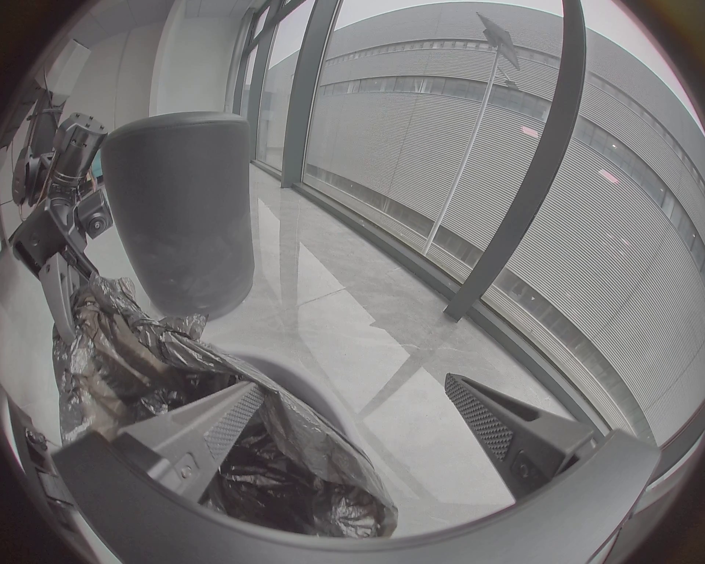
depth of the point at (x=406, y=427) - 12.0 inches.
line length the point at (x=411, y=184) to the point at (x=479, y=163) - 10.3 inches.
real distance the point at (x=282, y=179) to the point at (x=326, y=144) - 17.4 inches.
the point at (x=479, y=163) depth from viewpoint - 17.6 inches.
